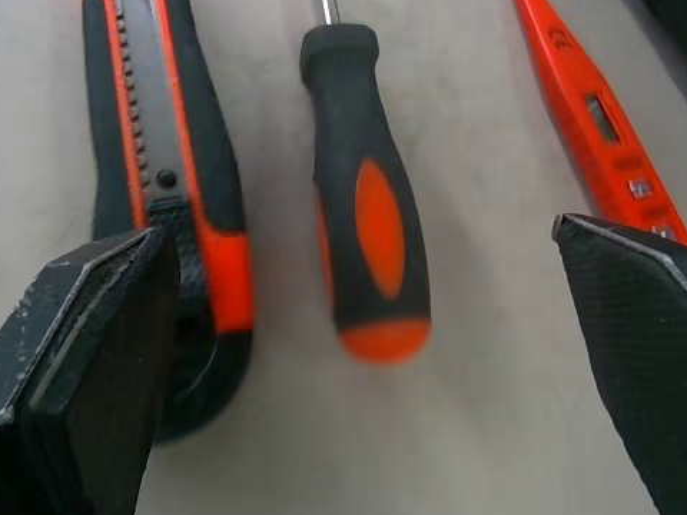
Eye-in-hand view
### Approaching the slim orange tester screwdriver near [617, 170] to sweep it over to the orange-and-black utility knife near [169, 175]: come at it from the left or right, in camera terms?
right

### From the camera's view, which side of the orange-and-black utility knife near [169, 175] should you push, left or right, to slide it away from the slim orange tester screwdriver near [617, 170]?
right

